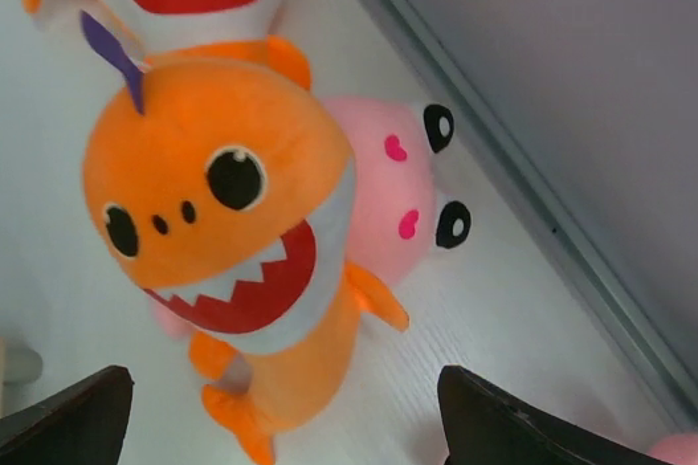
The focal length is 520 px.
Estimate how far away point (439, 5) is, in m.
0.351
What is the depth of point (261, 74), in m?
0.195
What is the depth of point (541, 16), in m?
0.274
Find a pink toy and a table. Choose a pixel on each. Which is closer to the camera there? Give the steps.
Pink toy: at (398, 194), depth ≈ 27.3 cm
Table: at (19, 154), depth ≈ 37.9 cm
Depths: 27.3 < 37.9
Closer to the camera: pink toy
